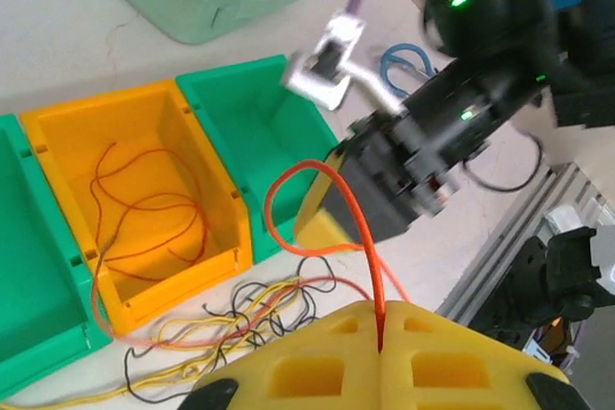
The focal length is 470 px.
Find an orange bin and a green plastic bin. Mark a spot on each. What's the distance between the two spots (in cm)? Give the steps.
Orange bin: pixel (146, 193), depth ≈ 43.1 cm
Green plastic bin: pixel (262, 129), depth ≈ 52.3 cm
Offset in the image plane ≈ 10.8 cm
Depth offset = 52.3 - 43.1 = 9.2 cm
Distance = sqrt(offset in the image plane^2 + depth offset^2) = sqrt(10.8^2 + 9.2^2) = 14.2 cm
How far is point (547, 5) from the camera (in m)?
0.258
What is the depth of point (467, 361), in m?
0.071
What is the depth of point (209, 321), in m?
0.410
